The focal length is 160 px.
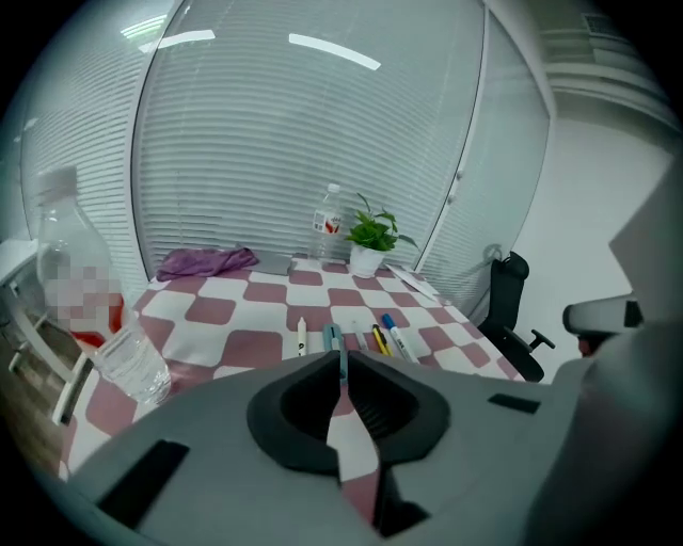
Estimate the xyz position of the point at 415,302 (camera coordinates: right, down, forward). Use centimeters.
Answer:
(21.0, 8.5, 43.0)

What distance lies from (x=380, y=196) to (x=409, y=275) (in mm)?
310

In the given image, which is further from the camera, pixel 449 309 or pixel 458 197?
pixel 458 197

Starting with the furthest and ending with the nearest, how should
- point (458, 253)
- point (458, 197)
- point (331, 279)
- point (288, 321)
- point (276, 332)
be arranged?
point (458, 253) > point (458, 197) > point (331, 279) > point (288, 321) > point (276, 332)

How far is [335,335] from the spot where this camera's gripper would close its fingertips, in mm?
153

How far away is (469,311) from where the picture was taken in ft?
4.303

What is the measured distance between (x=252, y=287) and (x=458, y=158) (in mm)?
845

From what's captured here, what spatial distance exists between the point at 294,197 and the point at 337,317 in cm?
36.5

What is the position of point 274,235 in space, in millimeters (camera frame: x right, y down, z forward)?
(-213, -120, 485)

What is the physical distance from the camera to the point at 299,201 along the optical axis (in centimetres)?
45.4

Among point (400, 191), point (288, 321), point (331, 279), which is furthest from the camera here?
point (400, 191)

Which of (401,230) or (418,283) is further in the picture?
(401,230)

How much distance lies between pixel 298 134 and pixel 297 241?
0.320 meters

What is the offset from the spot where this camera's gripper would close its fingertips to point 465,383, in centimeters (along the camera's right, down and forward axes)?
(4.4, -0.7, -6.0)

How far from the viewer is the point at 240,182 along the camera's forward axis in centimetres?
37.1

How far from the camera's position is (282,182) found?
0.411m

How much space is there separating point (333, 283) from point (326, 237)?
0.123m

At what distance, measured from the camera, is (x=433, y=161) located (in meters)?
0.489

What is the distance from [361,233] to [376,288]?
160mm

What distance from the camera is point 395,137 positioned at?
1.361 ft

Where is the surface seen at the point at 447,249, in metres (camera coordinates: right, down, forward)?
(0.547, -0.123, 0.741)

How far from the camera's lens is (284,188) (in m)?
0.422

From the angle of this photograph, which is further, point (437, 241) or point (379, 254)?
point (437, 241)

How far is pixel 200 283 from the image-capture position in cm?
28.1

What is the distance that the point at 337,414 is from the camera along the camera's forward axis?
159 millimetres

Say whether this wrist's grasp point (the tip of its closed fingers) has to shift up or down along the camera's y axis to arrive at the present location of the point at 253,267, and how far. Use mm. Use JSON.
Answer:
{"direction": "up", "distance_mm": 68}

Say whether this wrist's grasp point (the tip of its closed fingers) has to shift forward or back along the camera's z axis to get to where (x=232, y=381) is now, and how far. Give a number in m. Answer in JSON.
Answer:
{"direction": "back", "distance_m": 0.049}
